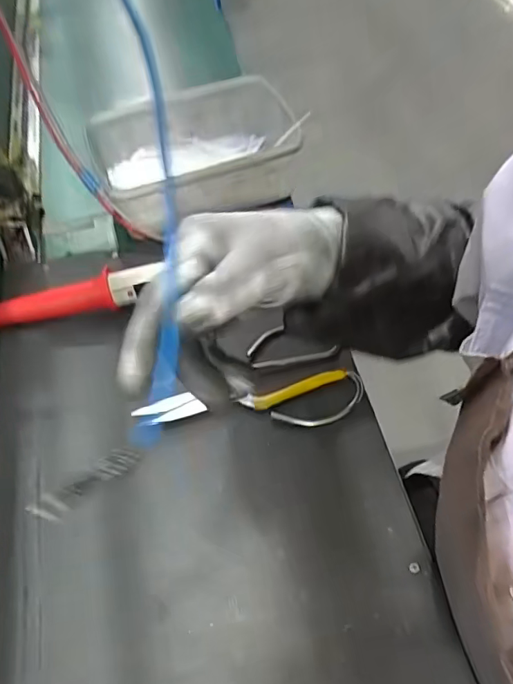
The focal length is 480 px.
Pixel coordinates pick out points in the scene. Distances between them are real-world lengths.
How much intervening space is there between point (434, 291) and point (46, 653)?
1.293ft

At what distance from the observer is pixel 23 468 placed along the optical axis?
410 millimetres

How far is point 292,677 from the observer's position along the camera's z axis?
0.949ft

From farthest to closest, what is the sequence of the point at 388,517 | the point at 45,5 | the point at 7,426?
the point at 45,5, the point at 7,426, the point at 388,517

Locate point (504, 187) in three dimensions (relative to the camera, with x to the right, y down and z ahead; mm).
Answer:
(132, -76, 275)

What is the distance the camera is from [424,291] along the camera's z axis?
0.37 metres

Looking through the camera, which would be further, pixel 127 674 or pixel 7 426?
pixel 7 426

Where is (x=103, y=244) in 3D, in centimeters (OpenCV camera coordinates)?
(-18.3, -10.5, 62.3)

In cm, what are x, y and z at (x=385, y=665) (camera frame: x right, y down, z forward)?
(9.2, 22.8, 29.0)

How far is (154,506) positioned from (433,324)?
27.1 centimetres

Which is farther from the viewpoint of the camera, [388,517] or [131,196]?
[131,196]

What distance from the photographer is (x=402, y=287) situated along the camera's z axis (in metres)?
0.35

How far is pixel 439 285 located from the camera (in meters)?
0.38

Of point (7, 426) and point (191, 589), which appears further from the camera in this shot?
point (7, 426)

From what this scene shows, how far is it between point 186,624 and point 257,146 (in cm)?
57.2

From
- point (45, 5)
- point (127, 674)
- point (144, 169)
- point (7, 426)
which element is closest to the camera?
point (127, 674)

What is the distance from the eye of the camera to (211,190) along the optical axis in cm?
57.4

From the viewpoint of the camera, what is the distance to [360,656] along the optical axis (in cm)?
29.4

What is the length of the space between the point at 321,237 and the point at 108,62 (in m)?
1.04

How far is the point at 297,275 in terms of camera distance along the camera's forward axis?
10.87 inches

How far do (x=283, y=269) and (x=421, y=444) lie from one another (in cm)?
98.9

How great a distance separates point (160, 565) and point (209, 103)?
545mm

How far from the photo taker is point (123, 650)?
1.011ft
